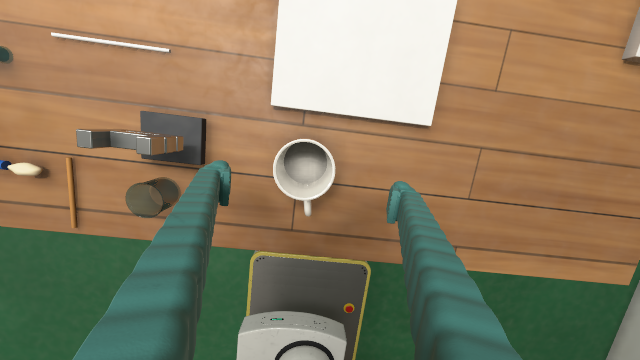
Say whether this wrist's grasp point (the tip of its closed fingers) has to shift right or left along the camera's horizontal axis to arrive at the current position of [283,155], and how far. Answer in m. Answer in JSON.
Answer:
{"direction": "left", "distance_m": 0.050}

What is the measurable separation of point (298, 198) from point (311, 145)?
11.7 cm

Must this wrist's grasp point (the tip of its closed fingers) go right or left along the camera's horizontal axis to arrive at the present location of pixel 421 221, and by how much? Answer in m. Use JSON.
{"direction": "right", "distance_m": 0.085}

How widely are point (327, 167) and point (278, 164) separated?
0.094 m

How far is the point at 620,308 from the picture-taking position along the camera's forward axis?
1.467 metres

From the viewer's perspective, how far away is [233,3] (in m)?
0.388

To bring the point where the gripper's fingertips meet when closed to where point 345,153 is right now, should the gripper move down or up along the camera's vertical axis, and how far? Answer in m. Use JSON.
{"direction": "up", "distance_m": 0.060}

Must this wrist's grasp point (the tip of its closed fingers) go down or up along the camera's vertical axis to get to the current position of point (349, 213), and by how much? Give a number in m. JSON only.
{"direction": "down", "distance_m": 0.053}

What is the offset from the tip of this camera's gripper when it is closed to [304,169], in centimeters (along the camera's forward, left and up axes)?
(13.8, 1.7, 3.1)

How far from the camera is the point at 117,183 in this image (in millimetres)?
439

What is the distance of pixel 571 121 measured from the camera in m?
0.447

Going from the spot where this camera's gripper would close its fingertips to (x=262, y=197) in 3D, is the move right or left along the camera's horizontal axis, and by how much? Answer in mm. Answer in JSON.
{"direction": "left", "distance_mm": 96}

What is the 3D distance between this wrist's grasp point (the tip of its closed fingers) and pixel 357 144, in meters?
0.177

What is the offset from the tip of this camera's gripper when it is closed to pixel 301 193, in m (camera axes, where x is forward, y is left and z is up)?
(0.079, 0.018, -0.009)

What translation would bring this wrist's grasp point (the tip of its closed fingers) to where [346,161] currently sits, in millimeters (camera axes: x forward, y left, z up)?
(144, -60, 46)

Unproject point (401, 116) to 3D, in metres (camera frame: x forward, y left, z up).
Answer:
(0.419, -0.140, 0.109)

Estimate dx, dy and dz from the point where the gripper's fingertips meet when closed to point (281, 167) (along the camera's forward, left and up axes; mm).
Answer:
(103, 53, 33)

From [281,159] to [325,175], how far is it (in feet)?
0.261

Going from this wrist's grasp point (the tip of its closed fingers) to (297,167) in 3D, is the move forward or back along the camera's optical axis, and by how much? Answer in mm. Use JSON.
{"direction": "forward", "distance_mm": 137}

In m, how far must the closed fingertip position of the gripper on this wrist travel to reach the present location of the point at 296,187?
0.109
